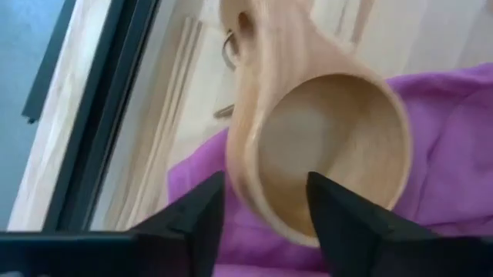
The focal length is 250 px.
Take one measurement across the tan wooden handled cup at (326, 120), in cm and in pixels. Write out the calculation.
Real span ≈ 8.6 cm
Opposite edges: (231, 124), (406, 118)
Span in pixels = √((406 − 231)² + (124 − 118)²) = 175 px
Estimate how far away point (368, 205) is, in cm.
7.3
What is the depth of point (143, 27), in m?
0.149
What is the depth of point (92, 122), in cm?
14.1
